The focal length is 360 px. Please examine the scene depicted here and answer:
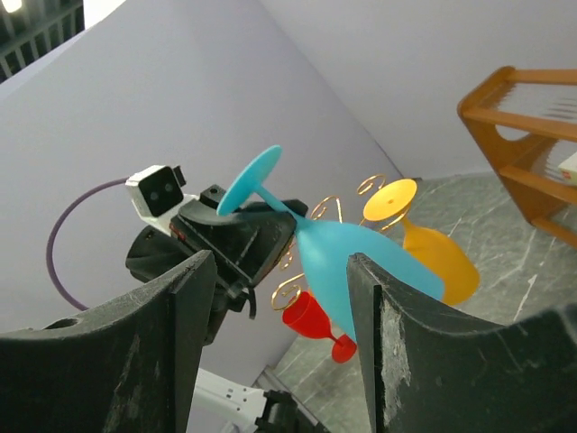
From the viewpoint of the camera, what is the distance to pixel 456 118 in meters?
0.853

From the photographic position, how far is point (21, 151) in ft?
2.369

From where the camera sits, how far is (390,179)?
3.778ft

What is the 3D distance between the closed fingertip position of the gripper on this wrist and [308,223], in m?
0.131

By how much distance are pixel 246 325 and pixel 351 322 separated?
735mm

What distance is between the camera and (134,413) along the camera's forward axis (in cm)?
7.5

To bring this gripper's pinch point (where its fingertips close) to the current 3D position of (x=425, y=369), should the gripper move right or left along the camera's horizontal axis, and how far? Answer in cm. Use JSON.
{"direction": "right", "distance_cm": 2.5}

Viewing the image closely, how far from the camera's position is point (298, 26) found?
3.065ft

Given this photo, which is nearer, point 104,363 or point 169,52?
point 104,363

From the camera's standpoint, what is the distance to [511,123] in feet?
1.561

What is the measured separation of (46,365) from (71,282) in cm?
86.1

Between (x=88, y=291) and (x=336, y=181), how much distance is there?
69.8 centimetres

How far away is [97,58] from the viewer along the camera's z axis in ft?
2.566

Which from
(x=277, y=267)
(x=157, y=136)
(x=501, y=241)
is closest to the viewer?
(x=501, y=241)

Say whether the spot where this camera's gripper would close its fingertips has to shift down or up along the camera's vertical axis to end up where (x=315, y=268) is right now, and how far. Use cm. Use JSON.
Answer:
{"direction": "down", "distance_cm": 2.3}

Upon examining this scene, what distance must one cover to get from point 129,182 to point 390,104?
79.0cm

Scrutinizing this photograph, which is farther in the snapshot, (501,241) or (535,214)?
(501,241)

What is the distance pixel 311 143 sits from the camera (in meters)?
1.018

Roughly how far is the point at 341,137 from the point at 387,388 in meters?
1.023

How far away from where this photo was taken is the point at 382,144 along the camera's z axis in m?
1.114

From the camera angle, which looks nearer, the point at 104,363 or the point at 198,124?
the point at 104,363

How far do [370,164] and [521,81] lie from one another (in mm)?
590

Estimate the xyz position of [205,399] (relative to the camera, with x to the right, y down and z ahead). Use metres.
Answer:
(-0.154, 0.317, 0.602)

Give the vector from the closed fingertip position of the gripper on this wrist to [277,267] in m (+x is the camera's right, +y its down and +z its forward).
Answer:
(-0.046, 0.128, 0.814)

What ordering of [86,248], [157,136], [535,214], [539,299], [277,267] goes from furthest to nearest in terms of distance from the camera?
[277,267] > [157,136] > [86,248] > [535,214] > [539,299]

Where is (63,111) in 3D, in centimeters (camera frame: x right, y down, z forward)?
(-49.9, -22.1, 75.5)

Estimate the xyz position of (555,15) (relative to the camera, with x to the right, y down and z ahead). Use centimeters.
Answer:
(42.2, -32.1, 56.9)
